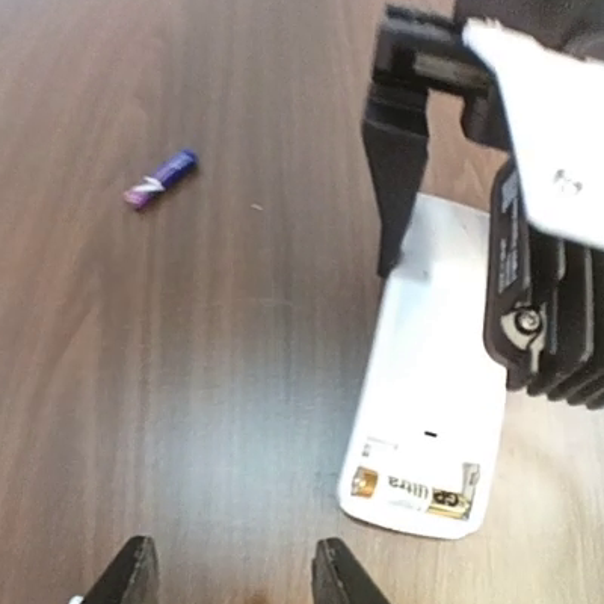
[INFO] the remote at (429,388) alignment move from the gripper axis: 2.9 inches right and 0.8 inches down
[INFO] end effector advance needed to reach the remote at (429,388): 3.5 inches
